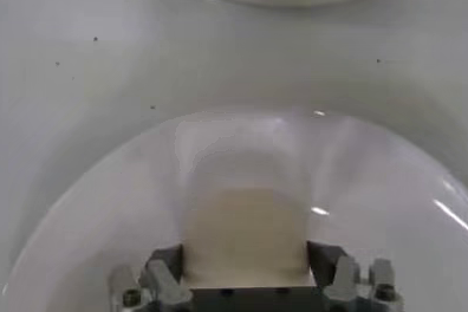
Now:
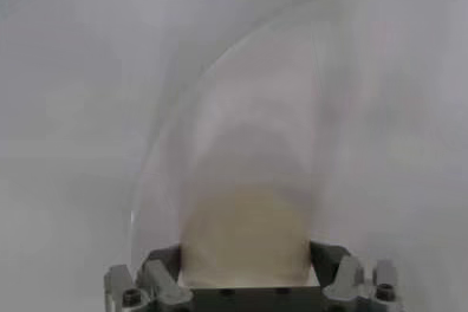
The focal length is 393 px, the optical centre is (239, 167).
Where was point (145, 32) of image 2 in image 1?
[2, 153]
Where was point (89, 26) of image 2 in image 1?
out of view
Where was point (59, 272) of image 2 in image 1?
out of view
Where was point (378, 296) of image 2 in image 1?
on the gripper
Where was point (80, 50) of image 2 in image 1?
out of view
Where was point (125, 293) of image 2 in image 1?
on the gripper
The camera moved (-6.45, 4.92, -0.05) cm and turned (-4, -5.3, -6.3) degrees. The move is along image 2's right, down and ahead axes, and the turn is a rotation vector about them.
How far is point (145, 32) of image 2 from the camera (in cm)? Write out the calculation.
Match in image 1: (2, 153)
Lens distortion: small
Without the rotation = (2, 153) rotated by (4, 5.3, 6.3) degrees = (52, 104)
Shift in x = 52 - 145 = -93 px
Pixels from centre = 52 - 239 = -187 px
Depth = (focal length * move right - pixels from centre * move ahead) / shift = (393 * (-6.45) - (-187) * (-0.05)) / (-93) = (-2534.85 - 9.35) / (-93) = -2544.2 / (-93) = 27.4 cm
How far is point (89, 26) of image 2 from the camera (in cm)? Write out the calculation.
Match in image 1: out of view, so can't triangulate
Depth by eye: about 27.2 cm
